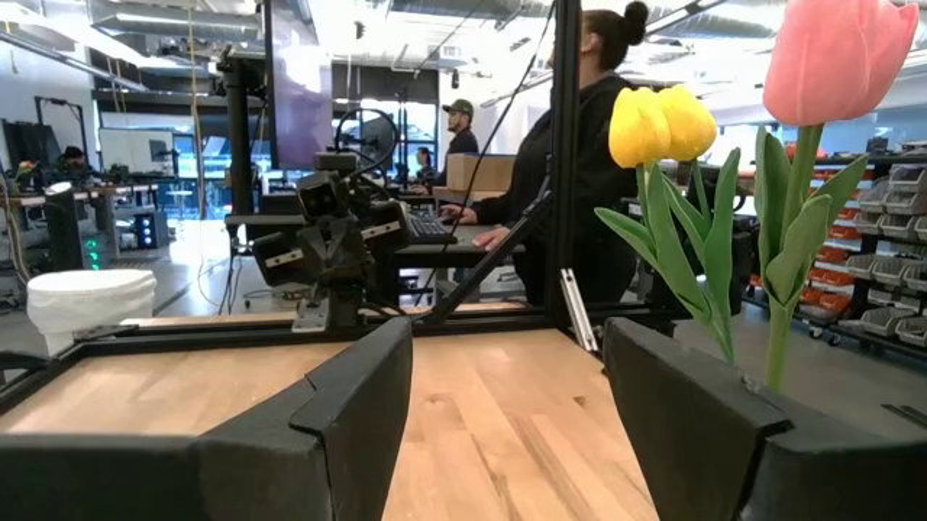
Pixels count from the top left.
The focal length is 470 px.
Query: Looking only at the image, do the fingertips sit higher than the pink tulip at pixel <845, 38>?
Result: no
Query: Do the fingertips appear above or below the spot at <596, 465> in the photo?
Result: above
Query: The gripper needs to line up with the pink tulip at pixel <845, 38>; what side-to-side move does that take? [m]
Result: 0.115 metres to the right
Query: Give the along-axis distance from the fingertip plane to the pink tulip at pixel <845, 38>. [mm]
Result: 75 millimetres
